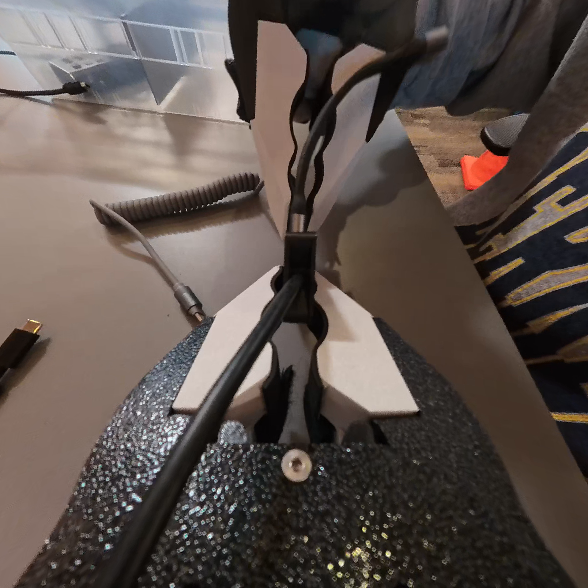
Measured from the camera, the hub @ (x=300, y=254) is 89 mm away.
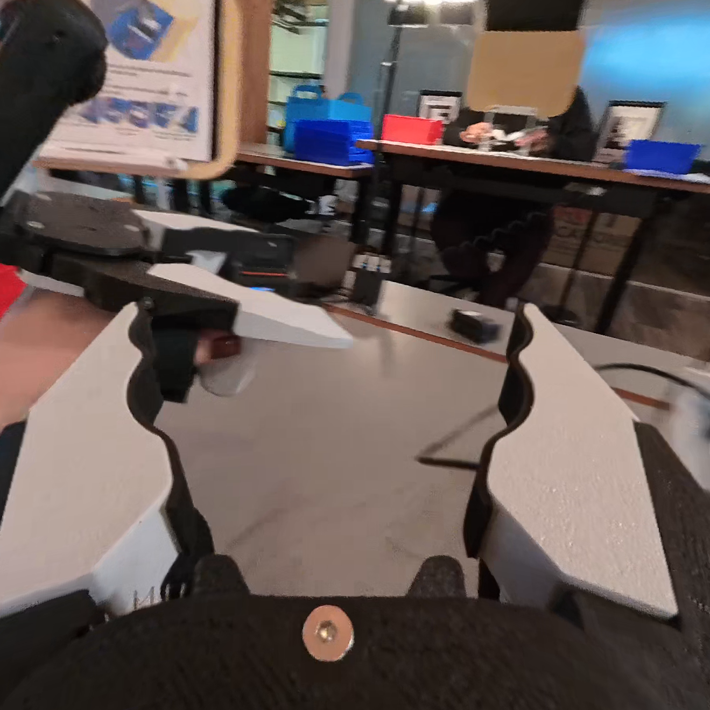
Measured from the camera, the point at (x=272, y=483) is 309 mm away.
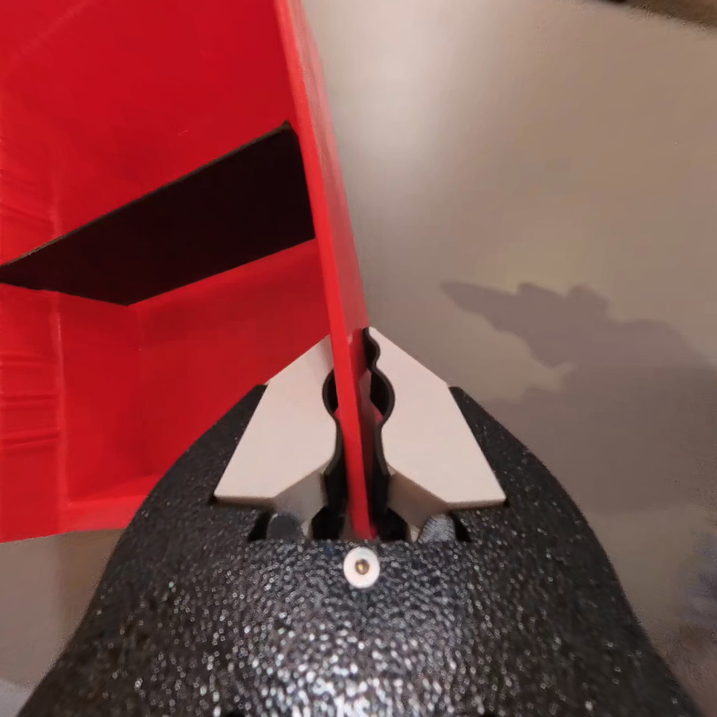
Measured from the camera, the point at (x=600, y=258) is 219 mm away.
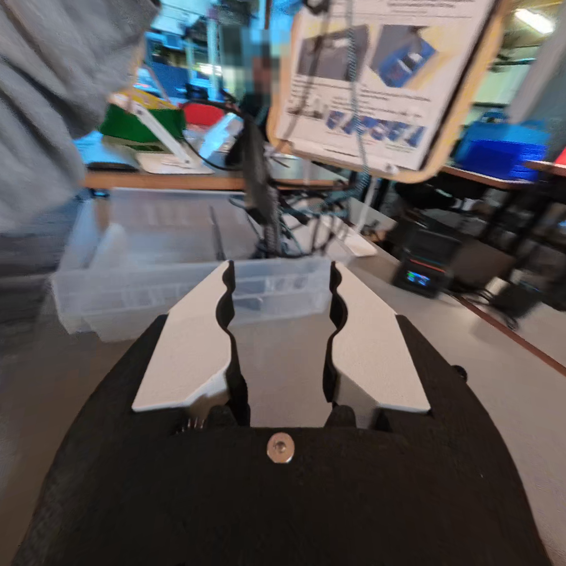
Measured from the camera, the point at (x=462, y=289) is 438 mm away.
